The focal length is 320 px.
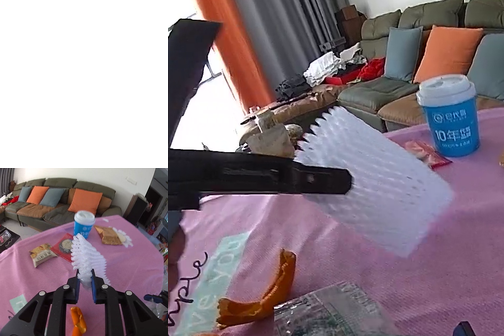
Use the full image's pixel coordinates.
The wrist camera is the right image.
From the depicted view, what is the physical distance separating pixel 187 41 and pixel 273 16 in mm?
3757

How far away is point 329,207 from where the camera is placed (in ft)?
0.716

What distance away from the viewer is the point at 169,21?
342.4cm

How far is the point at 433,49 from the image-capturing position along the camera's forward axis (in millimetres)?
1748

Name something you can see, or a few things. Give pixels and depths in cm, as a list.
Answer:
- sleeve (378,175): 22.7 cm

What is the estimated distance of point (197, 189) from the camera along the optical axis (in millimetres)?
135

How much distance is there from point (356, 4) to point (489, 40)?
2.474 meters

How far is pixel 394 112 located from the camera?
161.3 cm

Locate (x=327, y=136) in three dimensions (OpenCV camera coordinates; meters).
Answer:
(-0.007, -0.023, 0.231)

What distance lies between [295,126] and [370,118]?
0.567 m

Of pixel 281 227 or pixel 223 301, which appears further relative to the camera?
pixel 281 227

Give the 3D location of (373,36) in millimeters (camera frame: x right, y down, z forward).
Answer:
(290, -1229, 2748)

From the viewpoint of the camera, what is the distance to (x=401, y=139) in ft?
1.224

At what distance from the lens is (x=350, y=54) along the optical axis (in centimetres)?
296.9

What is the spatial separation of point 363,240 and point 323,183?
9.2 centimetres

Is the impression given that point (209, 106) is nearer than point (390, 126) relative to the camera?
No

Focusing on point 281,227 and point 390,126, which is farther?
point 390,126

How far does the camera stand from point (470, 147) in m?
0.303
